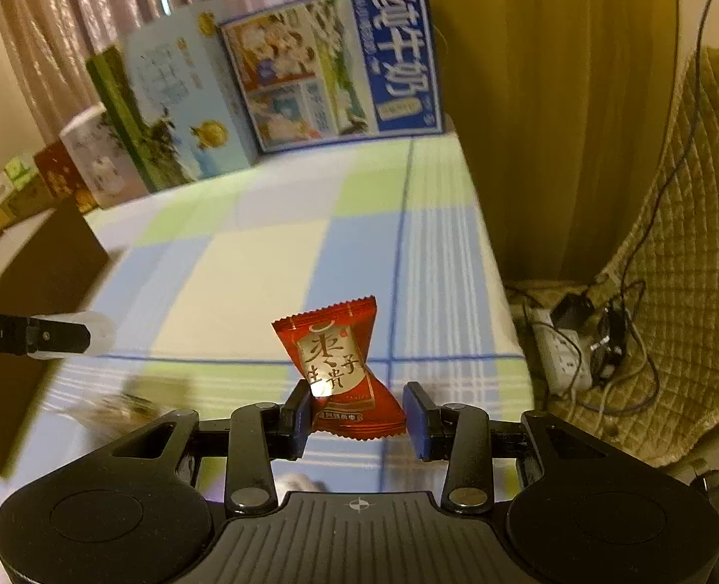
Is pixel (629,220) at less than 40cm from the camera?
No.

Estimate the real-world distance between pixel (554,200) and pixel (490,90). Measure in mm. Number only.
261

